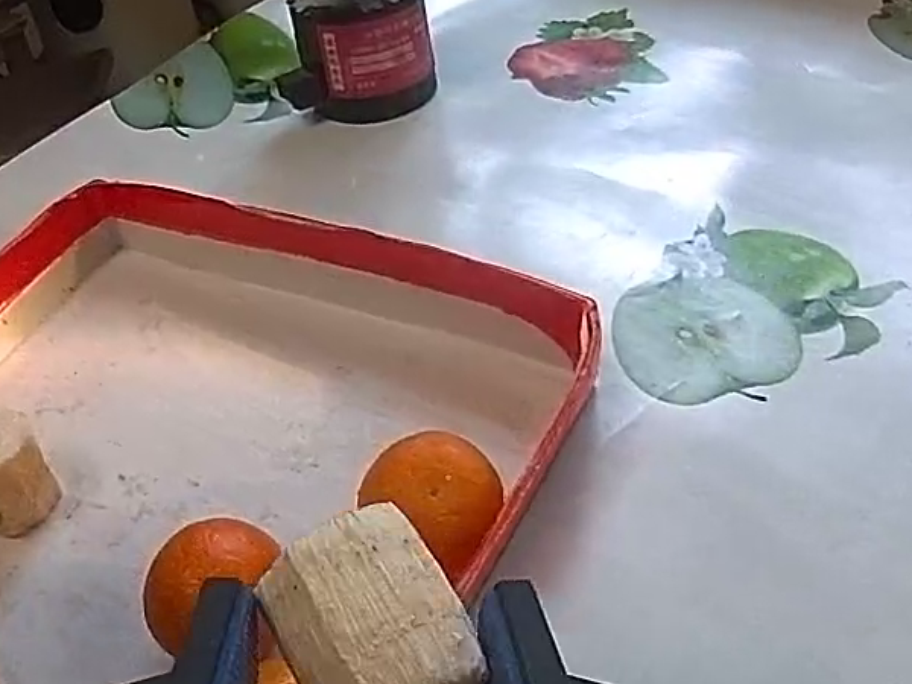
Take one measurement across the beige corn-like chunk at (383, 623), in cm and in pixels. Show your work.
Physical span ≈ 2.3 cm
Edge pixels: (292, 675), (452, 584)
Span in the image = sqrt((452 - 292)^2 + (675 - 584)^2) = 184 px
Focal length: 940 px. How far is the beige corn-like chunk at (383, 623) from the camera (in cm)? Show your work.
Distance from the camera = focal length * physical span / span in the image = 940 * 2.3 / 184 = 11.8 cm
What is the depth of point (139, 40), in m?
1.98
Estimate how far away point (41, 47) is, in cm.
194.2
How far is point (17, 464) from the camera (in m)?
0.25
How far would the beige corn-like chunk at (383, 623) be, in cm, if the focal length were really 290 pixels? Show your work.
Distance from the camera = focal length * physical span / span in the image = 290 * 2.3 / 184 = 3.6 cm
